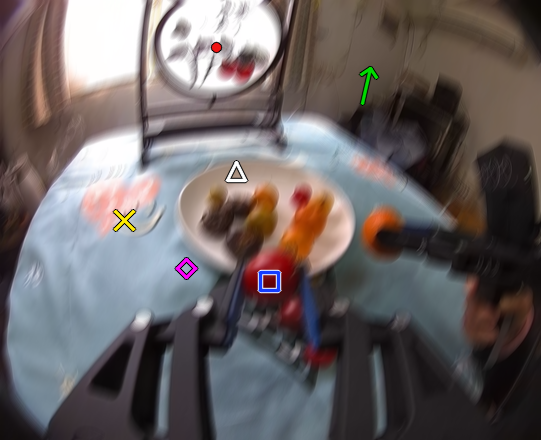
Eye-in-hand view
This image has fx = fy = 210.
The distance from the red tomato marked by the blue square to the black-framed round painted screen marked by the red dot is 19.3 in.
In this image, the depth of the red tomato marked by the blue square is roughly 4.1 in.
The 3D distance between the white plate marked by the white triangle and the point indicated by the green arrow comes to 58.6 in.
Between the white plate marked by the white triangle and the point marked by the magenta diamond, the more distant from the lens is the white plate marked by the white triangle.
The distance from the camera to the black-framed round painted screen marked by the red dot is 13.6 in.
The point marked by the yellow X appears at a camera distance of 10.1 in.
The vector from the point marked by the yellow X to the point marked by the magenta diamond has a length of 5.3 in.
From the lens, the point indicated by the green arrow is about 44.4 in away.
